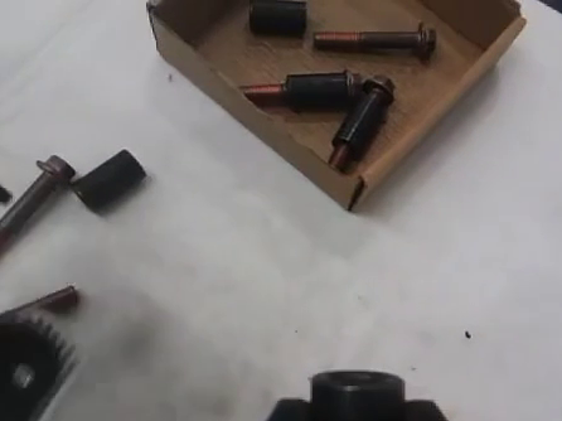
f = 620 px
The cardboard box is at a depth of 33.4 centimetres.
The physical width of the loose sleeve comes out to 1.9 centimetres.
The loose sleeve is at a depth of 31.8 centimetres.
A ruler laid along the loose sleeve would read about 3.4 centimetres.
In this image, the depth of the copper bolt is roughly 37.9 centimetres.
